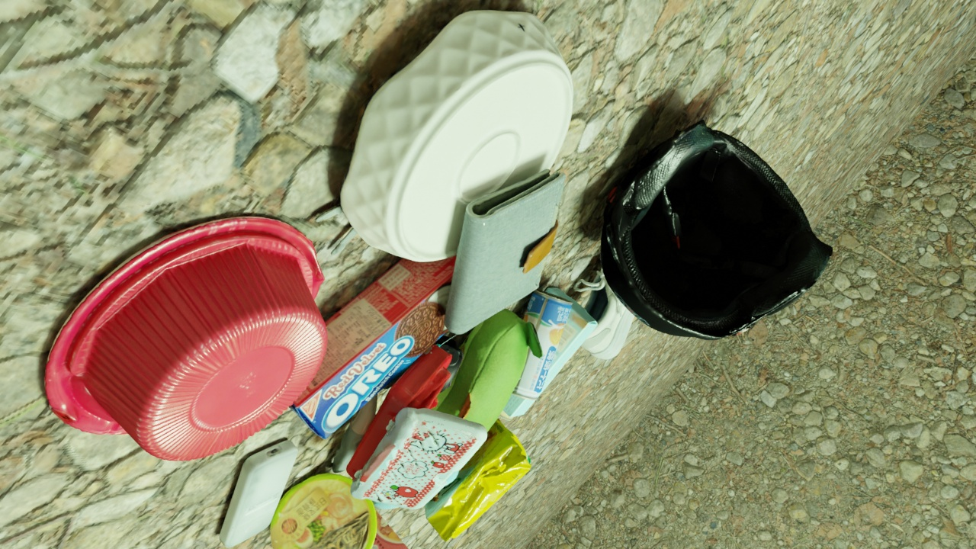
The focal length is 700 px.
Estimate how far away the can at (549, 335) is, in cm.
89.5
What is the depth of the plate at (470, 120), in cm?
51.3
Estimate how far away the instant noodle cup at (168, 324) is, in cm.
46.6
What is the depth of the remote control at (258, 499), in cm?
69.3
